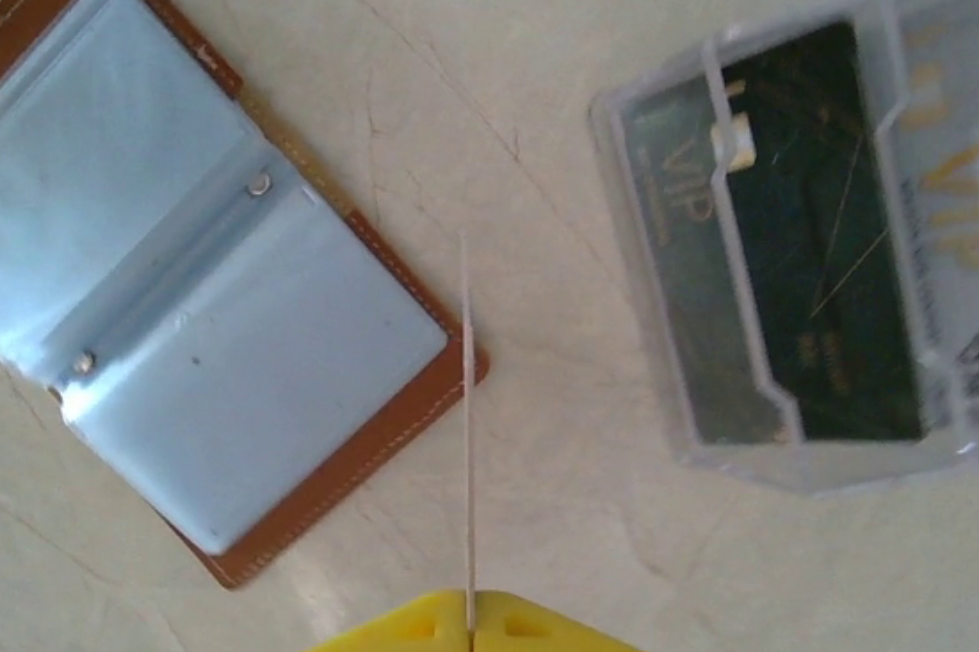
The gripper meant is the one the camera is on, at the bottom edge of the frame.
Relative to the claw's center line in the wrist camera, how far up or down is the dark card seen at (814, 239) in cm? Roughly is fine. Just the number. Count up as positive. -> +3
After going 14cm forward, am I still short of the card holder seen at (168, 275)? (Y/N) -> N
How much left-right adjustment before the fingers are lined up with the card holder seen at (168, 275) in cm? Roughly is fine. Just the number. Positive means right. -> -8
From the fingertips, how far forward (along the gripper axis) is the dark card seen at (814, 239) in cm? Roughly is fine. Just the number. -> 8
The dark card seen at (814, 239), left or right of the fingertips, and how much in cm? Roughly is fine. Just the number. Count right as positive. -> +8
